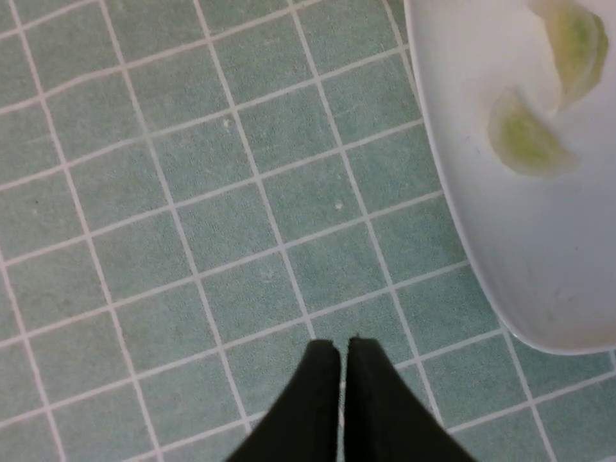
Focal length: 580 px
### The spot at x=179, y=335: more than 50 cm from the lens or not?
No

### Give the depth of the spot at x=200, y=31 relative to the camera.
Approx. 12.5 in

